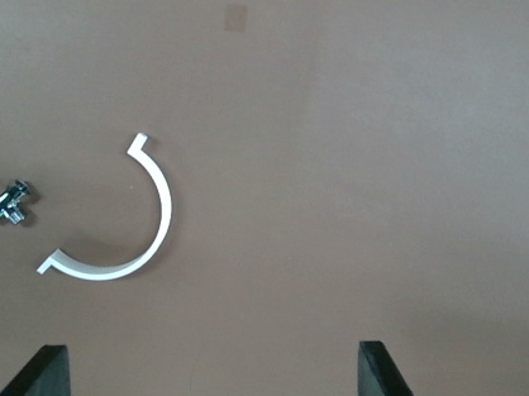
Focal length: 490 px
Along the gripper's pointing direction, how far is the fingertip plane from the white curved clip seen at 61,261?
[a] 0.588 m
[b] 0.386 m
b
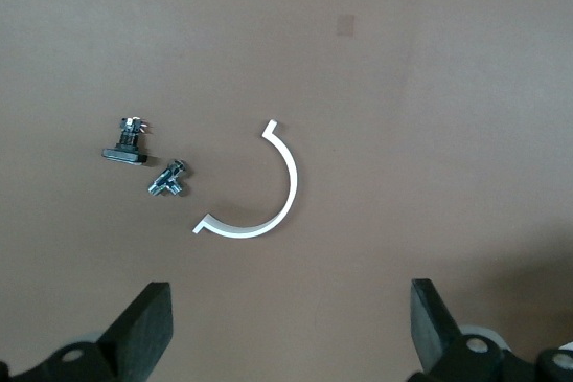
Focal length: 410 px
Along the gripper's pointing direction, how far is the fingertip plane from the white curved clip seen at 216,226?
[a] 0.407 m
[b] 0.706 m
a
